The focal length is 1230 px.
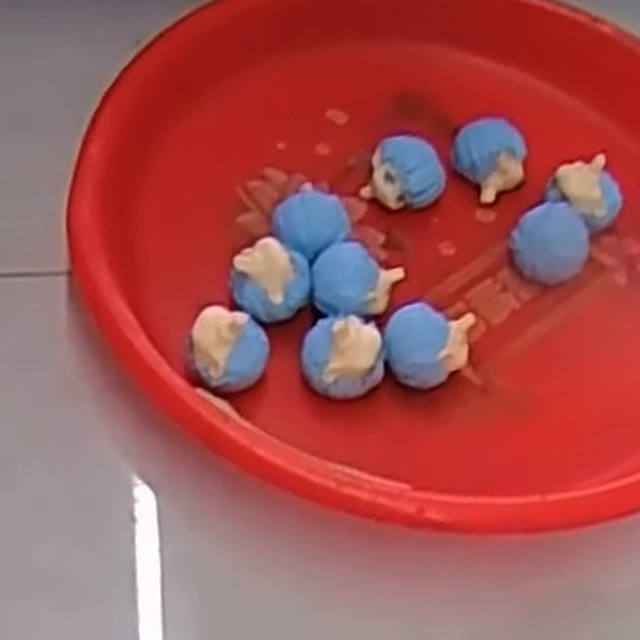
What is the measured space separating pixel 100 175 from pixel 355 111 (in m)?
0.122

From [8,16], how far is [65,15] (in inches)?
1.07

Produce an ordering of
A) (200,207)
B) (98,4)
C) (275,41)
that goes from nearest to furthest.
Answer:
1. (200,207)
2. (275,41)
3. (98,4)

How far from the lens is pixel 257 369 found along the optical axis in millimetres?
407

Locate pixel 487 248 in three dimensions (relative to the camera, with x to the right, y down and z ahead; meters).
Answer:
(0.063, -0.027, 0.466)

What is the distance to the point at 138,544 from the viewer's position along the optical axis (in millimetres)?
379

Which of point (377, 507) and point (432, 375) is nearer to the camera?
point (377, 507)

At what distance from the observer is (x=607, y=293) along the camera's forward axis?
0.462 metres

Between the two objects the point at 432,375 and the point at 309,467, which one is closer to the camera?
the point at 309,467

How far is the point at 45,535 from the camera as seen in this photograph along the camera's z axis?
382mm

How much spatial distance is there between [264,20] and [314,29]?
2.3 cm

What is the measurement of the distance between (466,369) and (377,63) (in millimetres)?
155

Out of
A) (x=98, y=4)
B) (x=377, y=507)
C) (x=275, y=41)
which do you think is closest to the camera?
(x=377, y=507)

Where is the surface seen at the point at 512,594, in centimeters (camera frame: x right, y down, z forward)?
(5.8, 8.3, 38.8)

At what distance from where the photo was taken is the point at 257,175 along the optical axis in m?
0.472

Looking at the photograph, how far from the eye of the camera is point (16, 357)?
0.417 meters

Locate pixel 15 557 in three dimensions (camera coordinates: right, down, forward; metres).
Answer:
(-0.093, 0.072, 0.379)

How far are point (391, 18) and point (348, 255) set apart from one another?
13.5 centimetres

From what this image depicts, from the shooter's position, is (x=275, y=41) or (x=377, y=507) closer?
(x=377, y=507)

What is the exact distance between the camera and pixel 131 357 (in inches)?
15.28

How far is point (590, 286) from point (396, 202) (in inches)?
3.08

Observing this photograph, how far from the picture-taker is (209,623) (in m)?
0.370

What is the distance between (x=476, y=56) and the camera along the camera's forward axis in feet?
1.666
